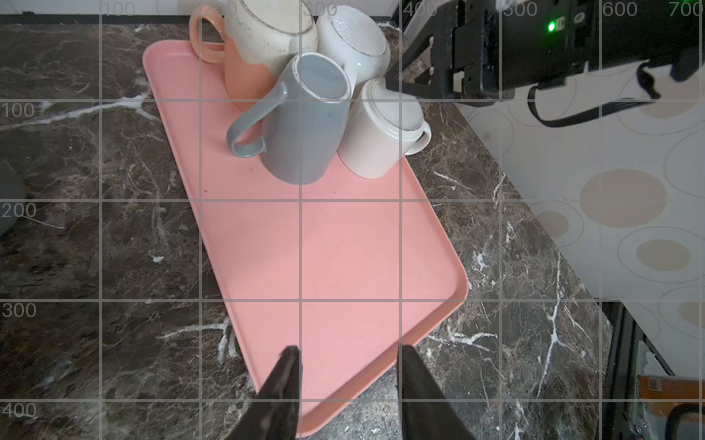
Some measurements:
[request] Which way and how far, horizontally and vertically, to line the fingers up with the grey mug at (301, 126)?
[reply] 1.5 inches to the left, then 2.4 inches up
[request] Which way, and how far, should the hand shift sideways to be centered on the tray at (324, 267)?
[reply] 0.9 inches to the left
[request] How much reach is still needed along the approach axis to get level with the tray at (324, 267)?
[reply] about 5.8 inches
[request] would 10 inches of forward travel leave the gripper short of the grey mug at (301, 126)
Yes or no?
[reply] no
